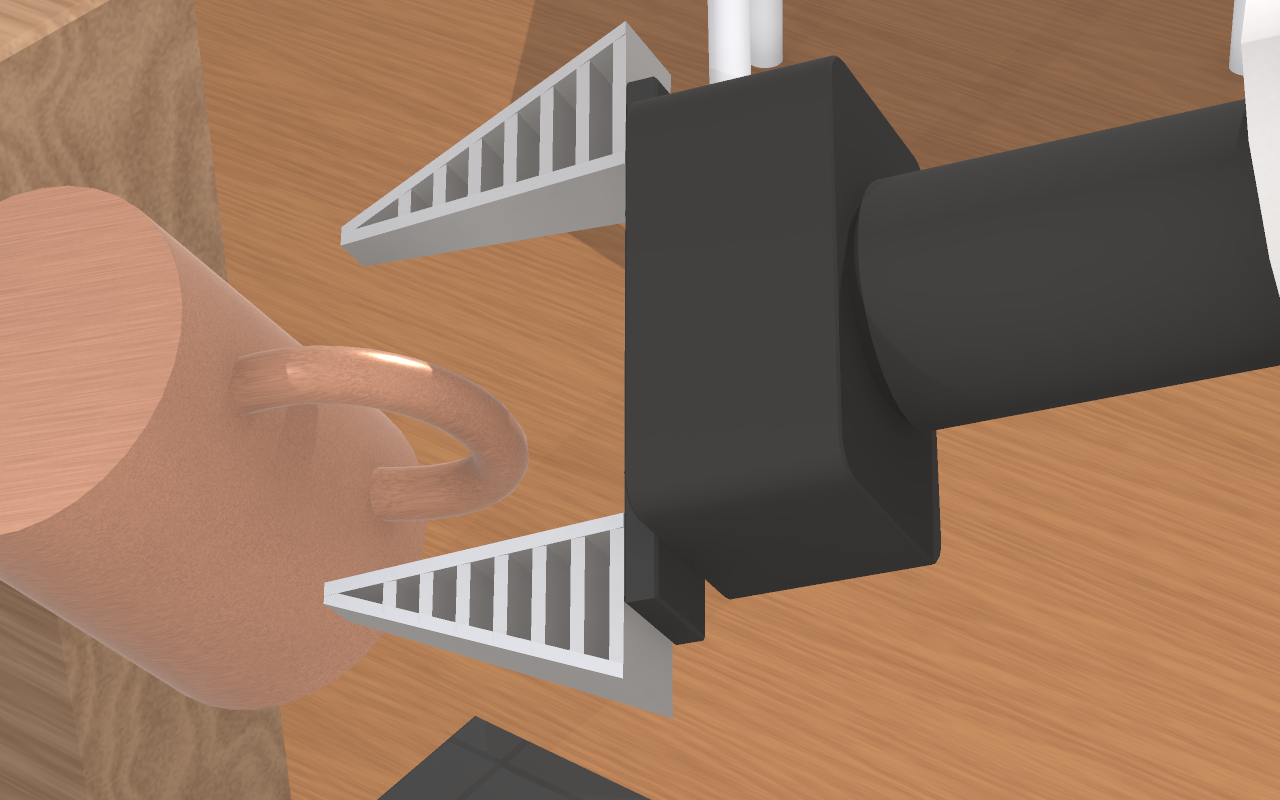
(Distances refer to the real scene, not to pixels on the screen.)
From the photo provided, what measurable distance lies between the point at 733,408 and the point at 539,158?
7.8 cm

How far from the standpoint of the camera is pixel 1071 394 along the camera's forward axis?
0.52 meters

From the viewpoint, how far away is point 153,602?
569 mm

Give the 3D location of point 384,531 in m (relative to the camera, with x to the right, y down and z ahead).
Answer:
(-0.047, 0.024, 0.600)

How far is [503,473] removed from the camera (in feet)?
1.89

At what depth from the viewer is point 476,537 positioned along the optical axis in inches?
83.18

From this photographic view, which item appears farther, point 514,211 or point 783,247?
point 514,211

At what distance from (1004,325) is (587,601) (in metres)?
0.08

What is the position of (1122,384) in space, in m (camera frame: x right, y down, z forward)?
(0.076, -0.002, 0.517)

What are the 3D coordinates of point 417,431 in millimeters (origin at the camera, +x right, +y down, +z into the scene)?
(-150, 21, 2212)

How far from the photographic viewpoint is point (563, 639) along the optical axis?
0.54 m

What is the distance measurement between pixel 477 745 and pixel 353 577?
0.12m

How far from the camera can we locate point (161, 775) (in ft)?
5.42

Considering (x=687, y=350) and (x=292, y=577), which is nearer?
(x=687, y=350)

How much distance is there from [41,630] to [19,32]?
309mm

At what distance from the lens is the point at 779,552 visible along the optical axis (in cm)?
53.3

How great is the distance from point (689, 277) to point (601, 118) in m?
0.06

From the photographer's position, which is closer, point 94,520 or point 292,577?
point 94,520

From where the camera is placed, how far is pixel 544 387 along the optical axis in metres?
2.25

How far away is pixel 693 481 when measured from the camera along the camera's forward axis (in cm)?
51.5

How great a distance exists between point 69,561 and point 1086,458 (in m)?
1.66
